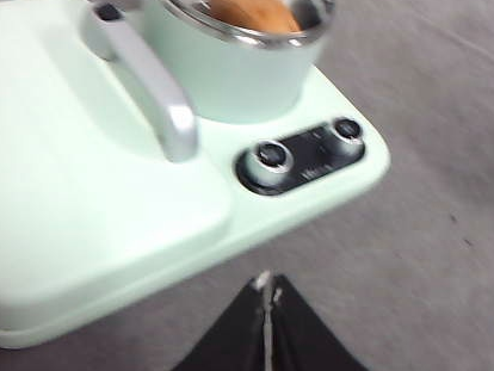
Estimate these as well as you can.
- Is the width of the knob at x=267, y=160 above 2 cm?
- yes
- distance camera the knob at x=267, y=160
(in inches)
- 16.2 in
